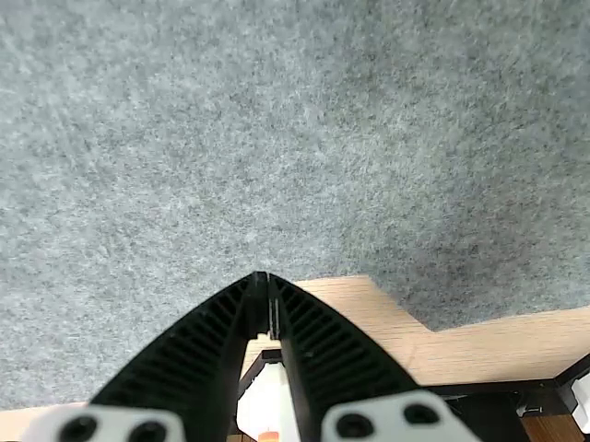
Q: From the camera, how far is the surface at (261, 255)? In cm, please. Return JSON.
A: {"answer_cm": 28.6}
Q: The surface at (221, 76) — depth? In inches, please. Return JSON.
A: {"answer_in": 8.7}
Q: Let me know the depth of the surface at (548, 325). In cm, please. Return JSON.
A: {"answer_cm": 29.6}
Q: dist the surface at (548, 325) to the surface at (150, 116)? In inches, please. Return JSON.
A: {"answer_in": 11.8}
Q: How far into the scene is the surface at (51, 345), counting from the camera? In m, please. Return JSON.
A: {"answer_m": 0.333}
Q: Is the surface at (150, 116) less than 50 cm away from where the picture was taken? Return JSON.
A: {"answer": true}
